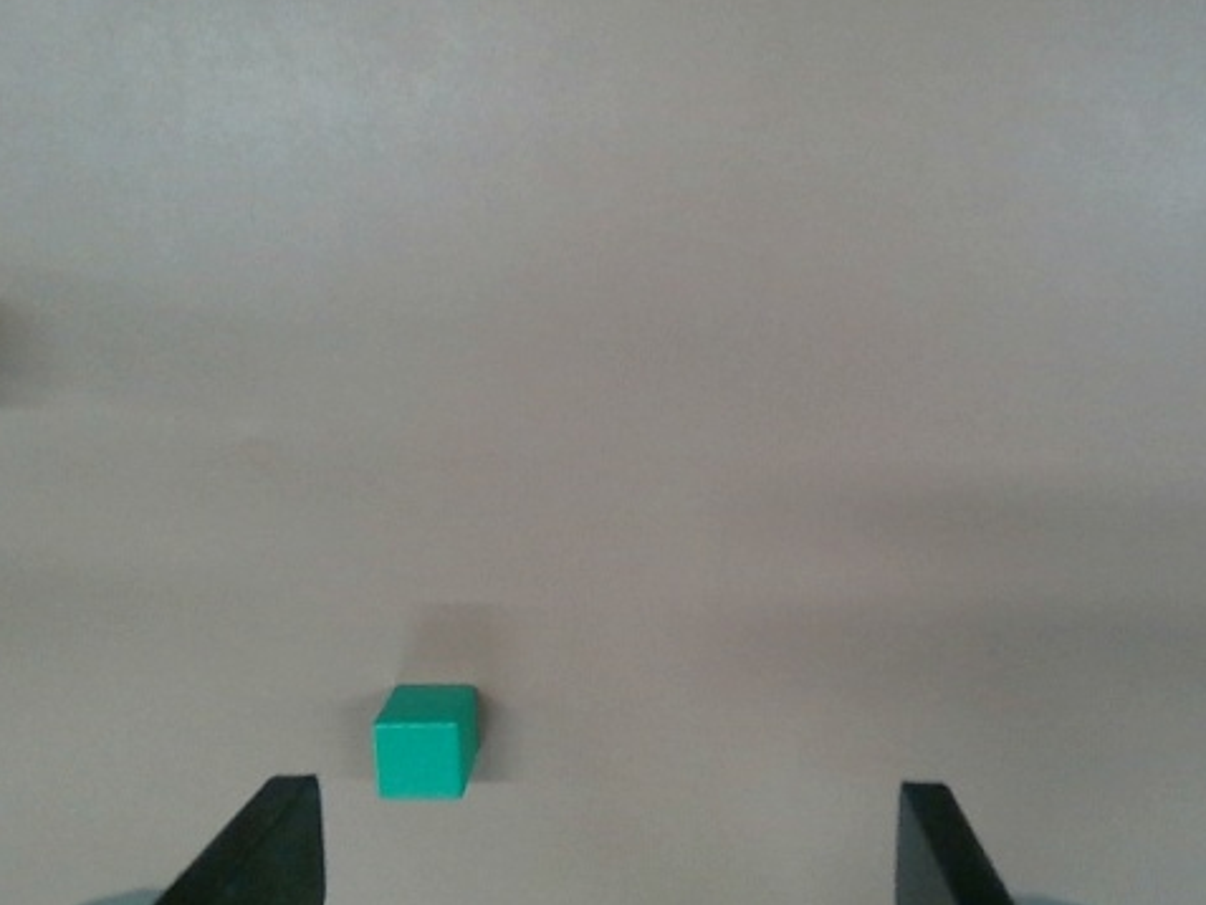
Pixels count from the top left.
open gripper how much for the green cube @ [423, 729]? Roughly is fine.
Around 0.06 m.
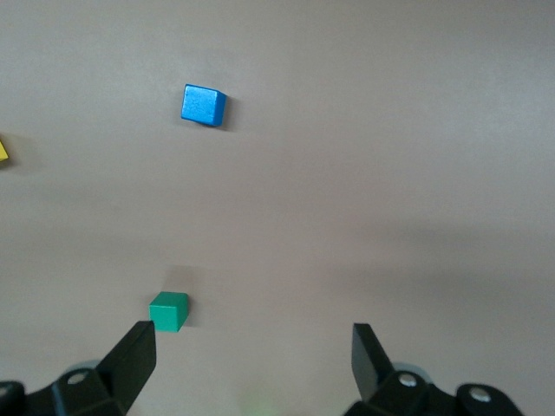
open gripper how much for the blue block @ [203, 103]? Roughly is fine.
Around 0.06 m.
